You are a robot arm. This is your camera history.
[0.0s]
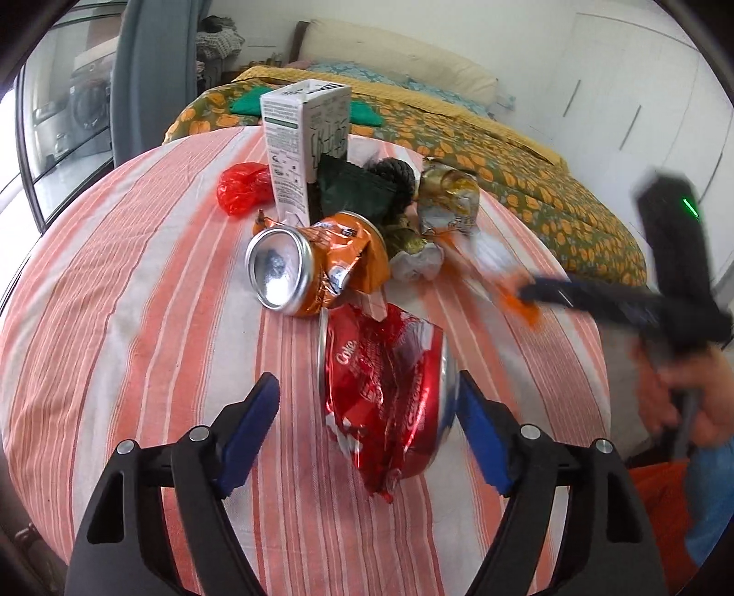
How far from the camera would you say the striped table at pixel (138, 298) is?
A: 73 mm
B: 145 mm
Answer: B
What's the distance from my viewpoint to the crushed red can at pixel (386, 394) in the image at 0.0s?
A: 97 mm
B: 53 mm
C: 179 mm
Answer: A
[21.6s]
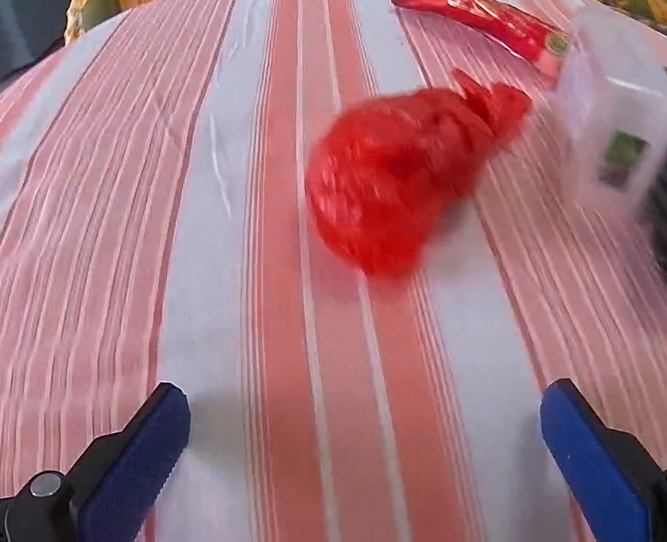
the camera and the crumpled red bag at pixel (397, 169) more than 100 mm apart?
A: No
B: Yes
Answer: B
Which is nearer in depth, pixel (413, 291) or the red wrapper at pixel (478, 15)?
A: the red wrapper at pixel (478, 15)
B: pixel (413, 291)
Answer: B
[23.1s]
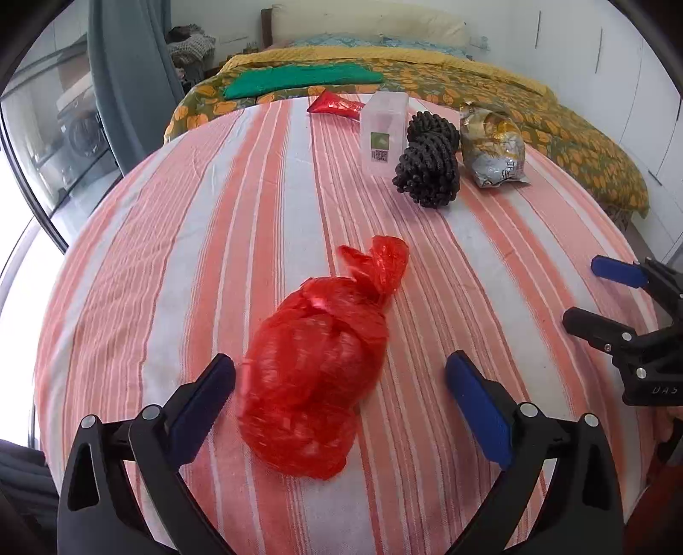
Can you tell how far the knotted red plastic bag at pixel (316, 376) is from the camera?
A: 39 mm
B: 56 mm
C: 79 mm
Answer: C
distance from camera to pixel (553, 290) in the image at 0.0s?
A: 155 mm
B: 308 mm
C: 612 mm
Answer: A
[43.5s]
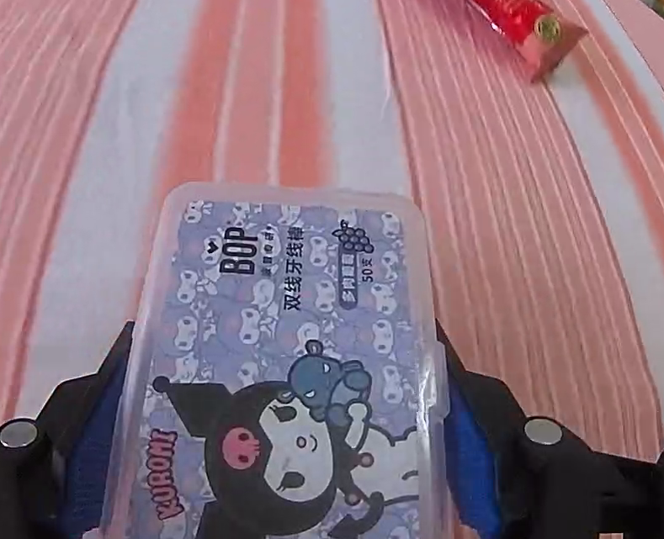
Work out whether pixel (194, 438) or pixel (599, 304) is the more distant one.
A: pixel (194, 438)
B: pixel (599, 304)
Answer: B
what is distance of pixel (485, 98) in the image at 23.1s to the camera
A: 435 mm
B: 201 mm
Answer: A
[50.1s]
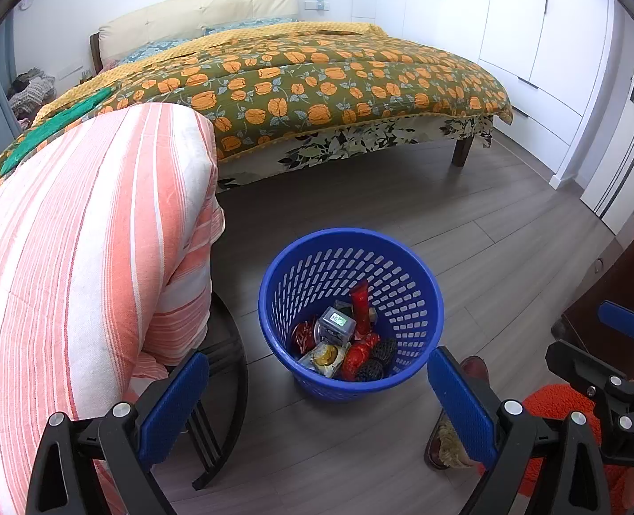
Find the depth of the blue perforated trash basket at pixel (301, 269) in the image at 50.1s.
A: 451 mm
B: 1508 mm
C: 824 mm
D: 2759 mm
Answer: A
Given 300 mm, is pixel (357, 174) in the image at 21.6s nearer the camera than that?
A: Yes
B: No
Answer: A
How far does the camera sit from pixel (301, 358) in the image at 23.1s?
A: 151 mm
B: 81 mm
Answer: B
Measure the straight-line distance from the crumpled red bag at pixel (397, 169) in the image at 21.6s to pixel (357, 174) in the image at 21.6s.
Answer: 13 mm
